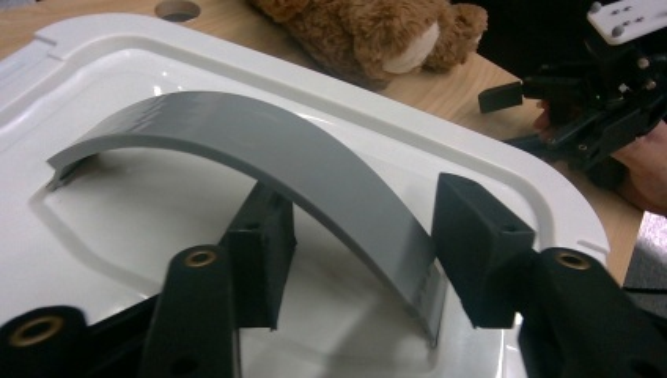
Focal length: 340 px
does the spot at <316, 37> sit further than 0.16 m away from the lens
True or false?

True

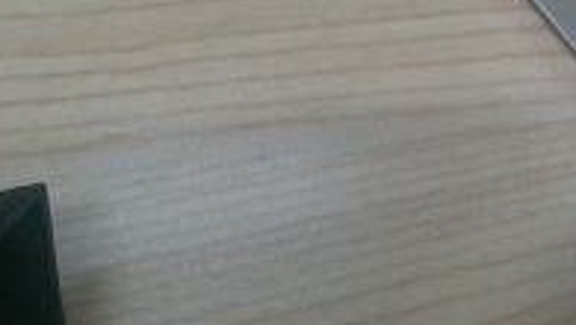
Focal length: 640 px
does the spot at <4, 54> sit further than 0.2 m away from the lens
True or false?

False

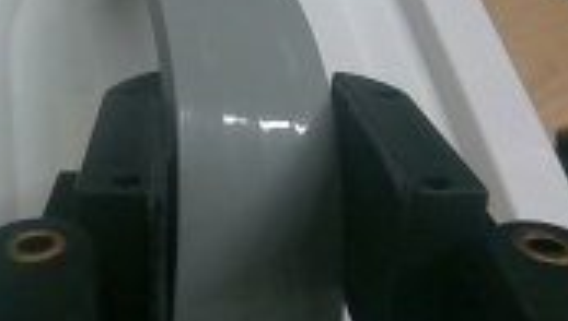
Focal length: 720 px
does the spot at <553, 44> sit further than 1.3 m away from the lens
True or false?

False

